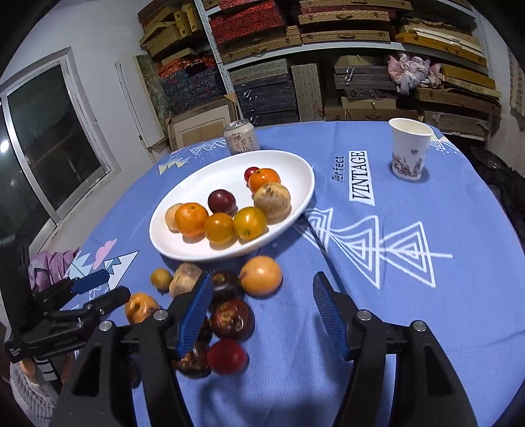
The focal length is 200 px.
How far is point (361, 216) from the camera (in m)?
0.226
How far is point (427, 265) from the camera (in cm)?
15.1
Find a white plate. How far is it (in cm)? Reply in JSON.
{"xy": [225, 174], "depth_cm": 37.4}
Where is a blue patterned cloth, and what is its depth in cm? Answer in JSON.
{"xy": [434, 252], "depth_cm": 15.6}
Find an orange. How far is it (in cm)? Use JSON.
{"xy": [190, 217], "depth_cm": 24.3}
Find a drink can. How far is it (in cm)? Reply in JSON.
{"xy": [239, 135], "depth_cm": 36.2}
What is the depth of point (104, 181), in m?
1.043
